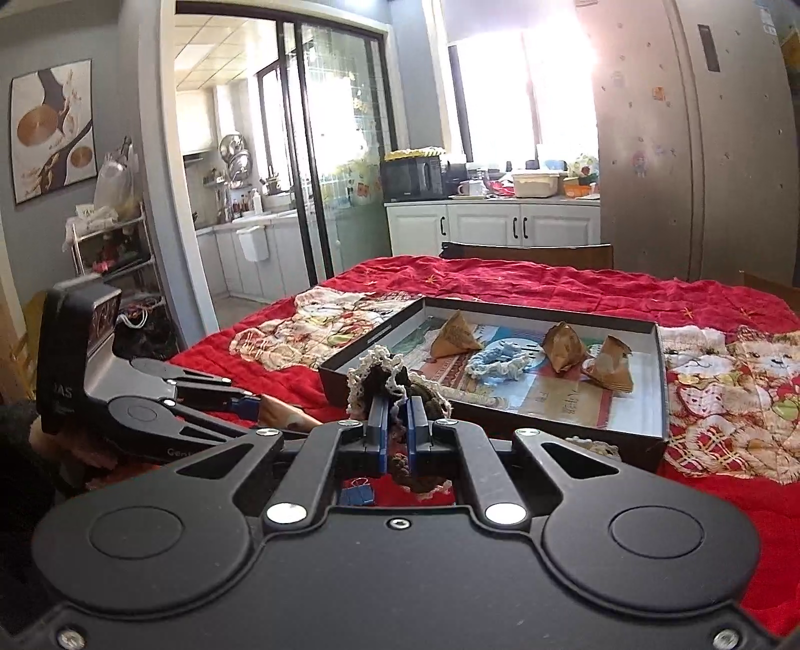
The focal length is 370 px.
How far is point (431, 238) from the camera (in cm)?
223.3
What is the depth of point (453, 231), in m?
2.125
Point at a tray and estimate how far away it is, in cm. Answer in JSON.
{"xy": [559, 405], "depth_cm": 31.0}
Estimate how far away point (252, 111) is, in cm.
342.6
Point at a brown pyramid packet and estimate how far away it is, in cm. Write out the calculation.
Position in the image: (454, 339)
Endpoints: (431, 354), (471, 329)
Size in pixels = √((471 - 431)² + (354 - 329)²) = 47 px
Real size ≈ 5.4 cm
Depth = focal length · real size / size in pixels = 370 · 5.4 / 47 = 42.5 cm
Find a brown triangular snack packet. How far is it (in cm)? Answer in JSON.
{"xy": [609, 369], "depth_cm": 31.0}
